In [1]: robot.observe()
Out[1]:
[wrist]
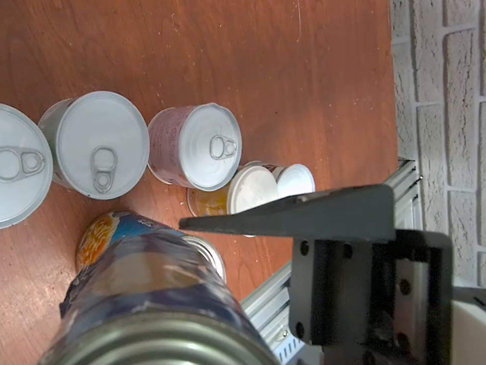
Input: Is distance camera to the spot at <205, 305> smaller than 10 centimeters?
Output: Yes
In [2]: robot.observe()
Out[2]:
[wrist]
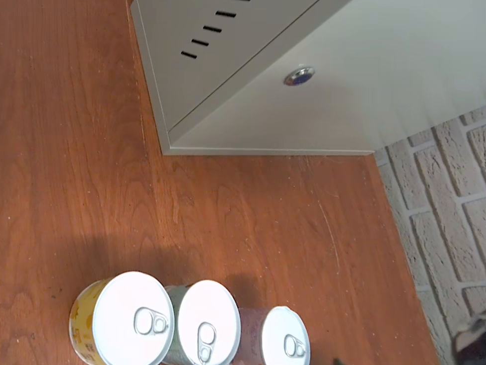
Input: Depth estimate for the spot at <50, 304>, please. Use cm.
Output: About 26.6 centimeters from the camera.
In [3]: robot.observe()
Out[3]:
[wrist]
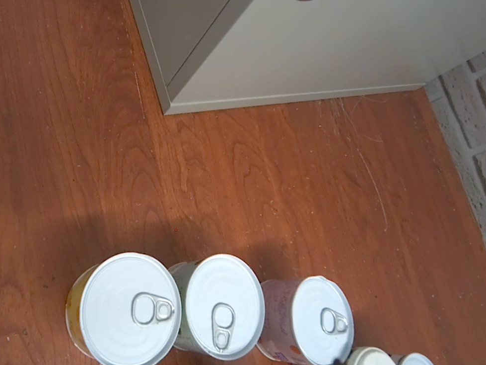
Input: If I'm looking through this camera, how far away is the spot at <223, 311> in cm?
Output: Its depth is about 26.8 centimeters.
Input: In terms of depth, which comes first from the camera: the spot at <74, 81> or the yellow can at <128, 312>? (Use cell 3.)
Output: Going with the yellow can at <128, 312>.
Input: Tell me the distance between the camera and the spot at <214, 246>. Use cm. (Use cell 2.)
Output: Estimated at 42.4 centimeters.
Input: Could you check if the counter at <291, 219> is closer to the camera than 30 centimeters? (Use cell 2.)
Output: No
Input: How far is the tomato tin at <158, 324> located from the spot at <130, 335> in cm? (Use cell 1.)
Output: It comes to 0.7 centimeters.
